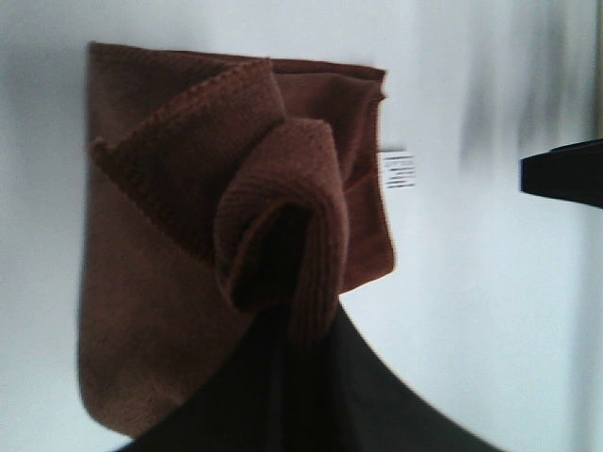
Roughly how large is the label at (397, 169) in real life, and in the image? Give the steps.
Physical size: about 2.6 cm
Edge pixels: (395, 149), (400, 187)
Size in the image = sqrt((400 - 395)^2 + (187 - 149)^2) = 38 px
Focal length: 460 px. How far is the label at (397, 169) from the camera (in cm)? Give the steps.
Distance from the camera = focal length * physical size / size in the image = 460 * 2.6 / 38 = 31.5 cm
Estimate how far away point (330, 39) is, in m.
0.272
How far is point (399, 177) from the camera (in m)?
0.314
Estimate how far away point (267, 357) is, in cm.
8.6
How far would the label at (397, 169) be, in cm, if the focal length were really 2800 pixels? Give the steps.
Distance from the camera = focal length * physical size / size in the image = 2800 * 2.6 / 38 = 191.6 cm
